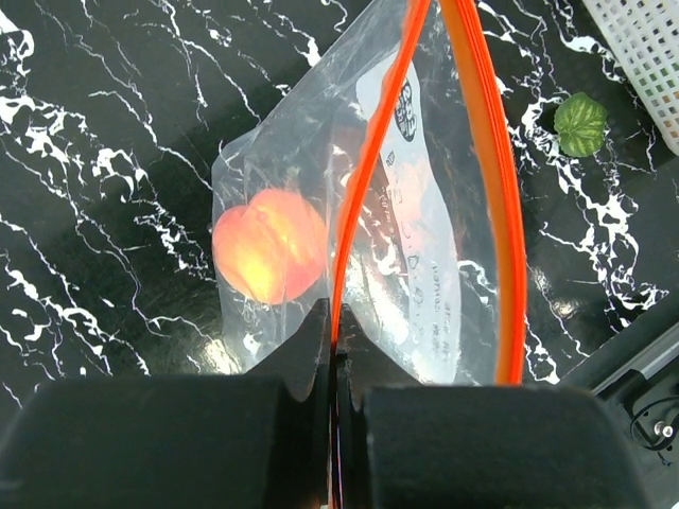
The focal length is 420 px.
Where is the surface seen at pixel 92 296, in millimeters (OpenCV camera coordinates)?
(-203, 31, 335)

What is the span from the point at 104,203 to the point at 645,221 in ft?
1.557

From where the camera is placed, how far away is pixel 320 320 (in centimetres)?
11.8

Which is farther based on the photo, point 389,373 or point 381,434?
point 389,373

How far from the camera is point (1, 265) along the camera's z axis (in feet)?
1.077

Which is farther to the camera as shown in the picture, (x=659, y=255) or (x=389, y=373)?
(x=659, y=255)

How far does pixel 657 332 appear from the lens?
38.5 centimetres

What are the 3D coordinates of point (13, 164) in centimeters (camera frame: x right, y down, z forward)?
(-26.3, -7.5, 32.8)

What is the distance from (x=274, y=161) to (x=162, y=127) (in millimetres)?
95

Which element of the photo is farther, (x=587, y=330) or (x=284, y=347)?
(x=587, y=330)

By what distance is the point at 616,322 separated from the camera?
375 mm

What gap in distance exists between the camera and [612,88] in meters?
0.371

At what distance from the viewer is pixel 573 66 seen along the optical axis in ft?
1.203

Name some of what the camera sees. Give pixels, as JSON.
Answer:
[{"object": "peach-pink fruit", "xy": [271, 244]}, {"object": "strip", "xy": [506, 213]}, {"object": "red-orange zipper", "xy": [365, 180]}]

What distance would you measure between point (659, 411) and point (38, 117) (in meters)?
0.587

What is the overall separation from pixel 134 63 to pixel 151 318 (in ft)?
0.689

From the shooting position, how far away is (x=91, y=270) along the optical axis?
334 millimetres

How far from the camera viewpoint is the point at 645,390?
1.218 ft
